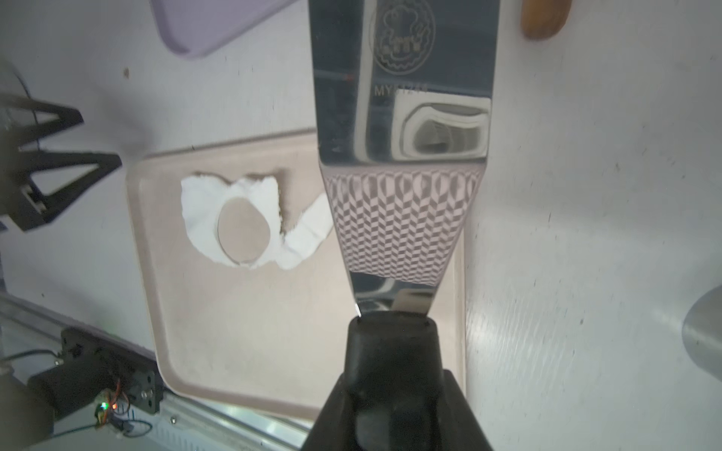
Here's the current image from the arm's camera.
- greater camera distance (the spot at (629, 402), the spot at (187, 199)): The spot at (187, 199)
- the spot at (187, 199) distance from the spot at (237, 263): 8.6 cm
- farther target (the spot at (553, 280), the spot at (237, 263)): The spot at (237, 263)
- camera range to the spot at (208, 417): 33.3 cm
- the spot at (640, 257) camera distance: 17.7 cm
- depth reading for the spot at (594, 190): 17.9 cm
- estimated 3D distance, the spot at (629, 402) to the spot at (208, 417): 45.0 cm
